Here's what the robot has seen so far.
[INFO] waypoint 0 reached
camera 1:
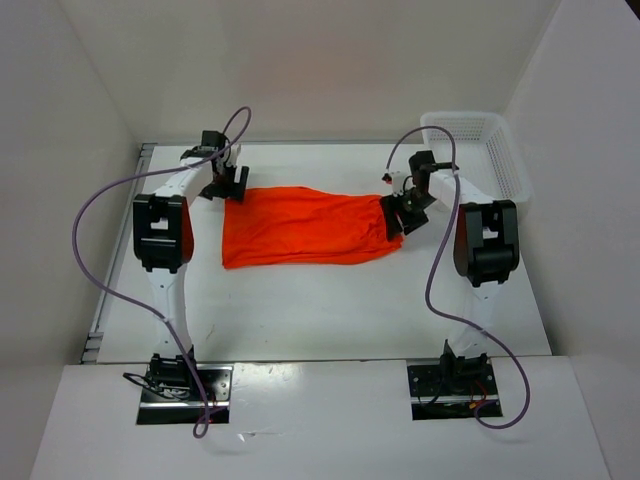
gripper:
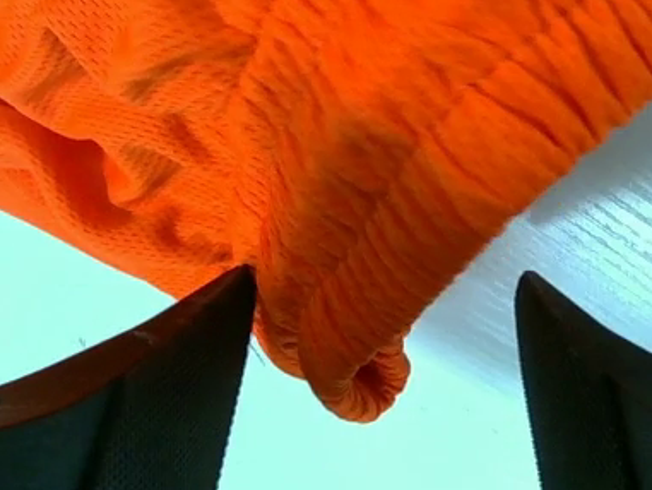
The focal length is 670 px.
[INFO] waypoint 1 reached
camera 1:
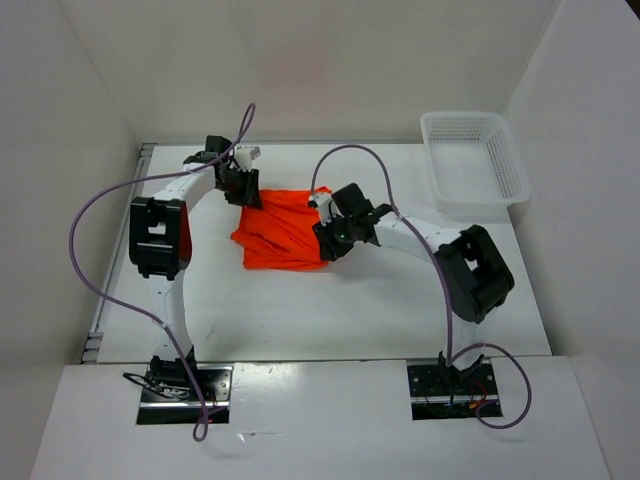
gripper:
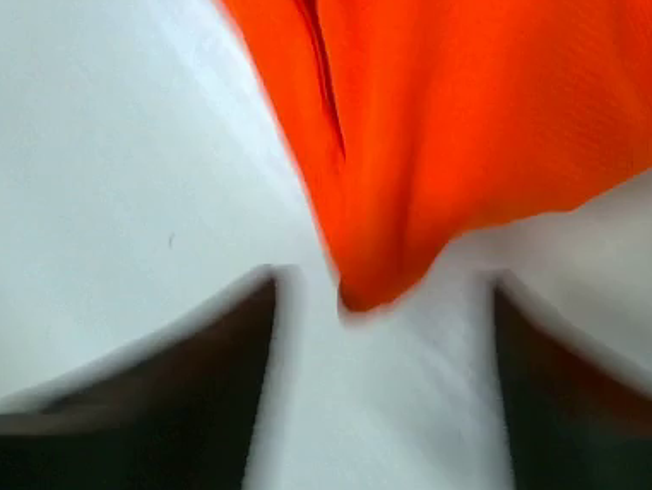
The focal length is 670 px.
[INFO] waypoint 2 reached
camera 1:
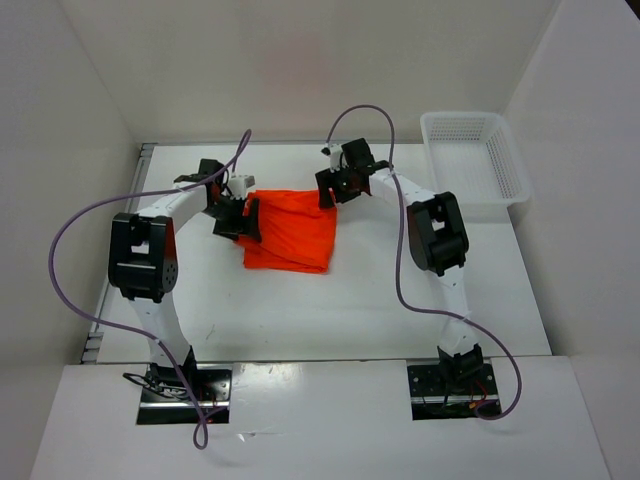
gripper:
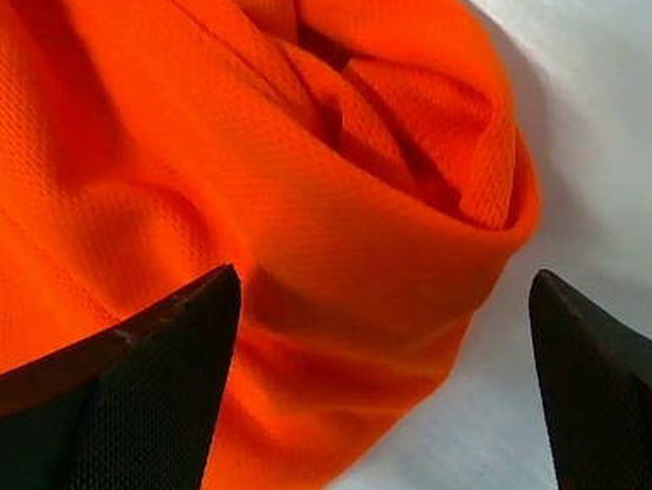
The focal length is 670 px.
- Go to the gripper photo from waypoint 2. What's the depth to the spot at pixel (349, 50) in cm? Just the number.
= 15.8
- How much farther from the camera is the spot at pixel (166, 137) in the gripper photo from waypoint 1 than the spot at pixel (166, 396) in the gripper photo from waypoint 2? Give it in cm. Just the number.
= 10.8
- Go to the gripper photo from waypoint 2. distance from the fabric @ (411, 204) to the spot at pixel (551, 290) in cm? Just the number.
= 3.4
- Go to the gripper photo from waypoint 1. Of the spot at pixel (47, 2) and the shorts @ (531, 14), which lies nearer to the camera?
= shorts @ (531, 14)
